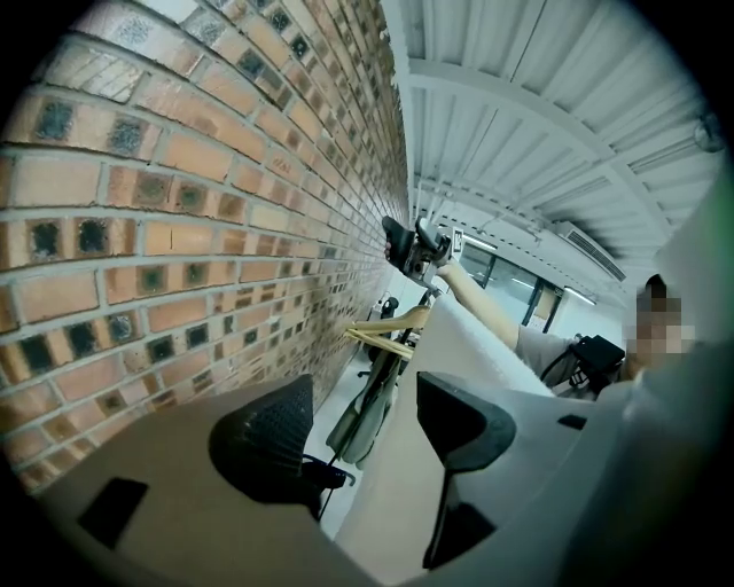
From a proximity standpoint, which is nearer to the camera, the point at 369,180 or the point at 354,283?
the point at 369,180

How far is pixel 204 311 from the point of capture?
257mm

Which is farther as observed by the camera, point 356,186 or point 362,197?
point 362,197

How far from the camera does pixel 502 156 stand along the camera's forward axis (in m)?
1.129

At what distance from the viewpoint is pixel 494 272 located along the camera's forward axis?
381.0 centimetres

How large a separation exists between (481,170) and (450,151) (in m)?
0.423

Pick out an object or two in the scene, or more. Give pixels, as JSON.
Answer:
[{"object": "cloth", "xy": [453, 350]}]

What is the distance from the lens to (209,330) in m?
0.275

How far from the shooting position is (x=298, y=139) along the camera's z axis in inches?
11.71

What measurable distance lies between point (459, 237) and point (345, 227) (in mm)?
493

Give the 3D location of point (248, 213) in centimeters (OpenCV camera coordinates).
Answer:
(-22.3, -15.1, 28.1)

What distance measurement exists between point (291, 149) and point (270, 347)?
0.549 m

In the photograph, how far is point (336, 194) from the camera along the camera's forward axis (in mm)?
550

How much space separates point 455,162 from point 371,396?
7.785ft

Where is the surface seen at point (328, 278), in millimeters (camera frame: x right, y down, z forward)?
(-157, -62, 751)

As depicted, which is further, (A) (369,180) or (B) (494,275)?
(B) (494,275)

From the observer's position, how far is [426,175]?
2130mm

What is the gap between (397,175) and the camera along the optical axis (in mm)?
1189
